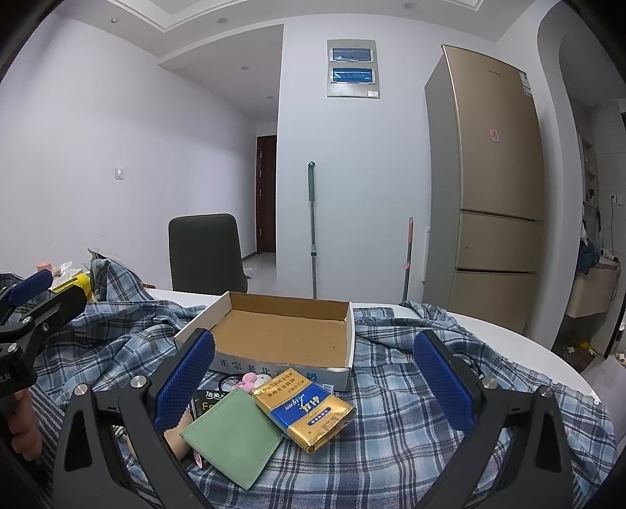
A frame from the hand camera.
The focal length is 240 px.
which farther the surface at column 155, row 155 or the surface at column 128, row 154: surface at column 155, row 155
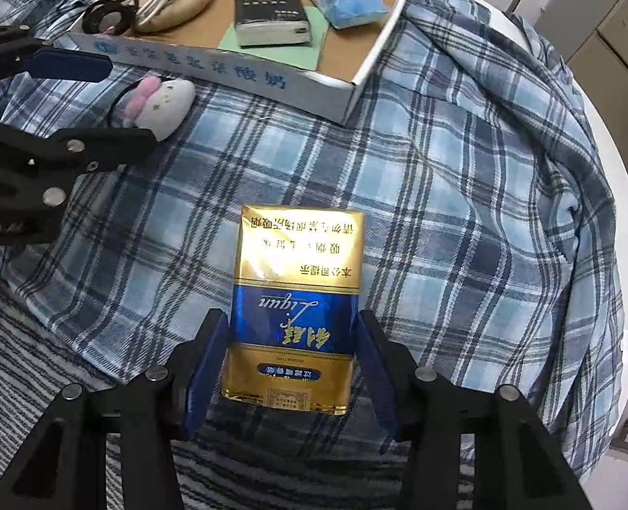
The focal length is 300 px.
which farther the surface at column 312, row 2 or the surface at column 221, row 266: surface at column 312, row 2
